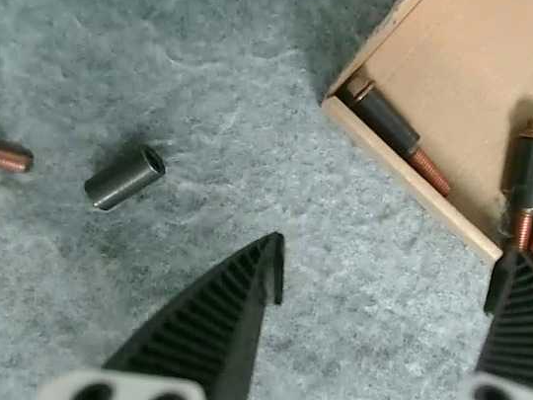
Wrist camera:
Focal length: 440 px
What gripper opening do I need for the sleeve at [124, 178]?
0.019 metres

